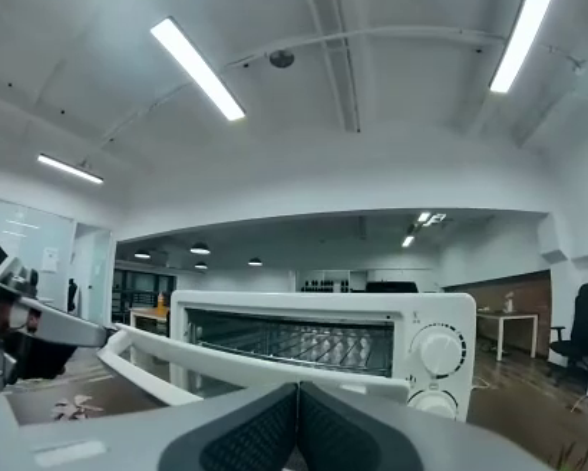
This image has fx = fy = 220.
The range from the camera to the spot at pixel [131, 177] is 415.8cm.
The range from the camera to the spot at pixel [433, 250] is 402.1cm.
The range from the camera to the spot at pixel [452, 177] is 238.5cm.
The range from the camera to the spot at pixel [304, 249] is 472.9cm.
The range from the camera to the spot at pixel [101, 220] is 402.8cm.
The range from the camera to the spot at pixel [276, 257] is 468.2cm.
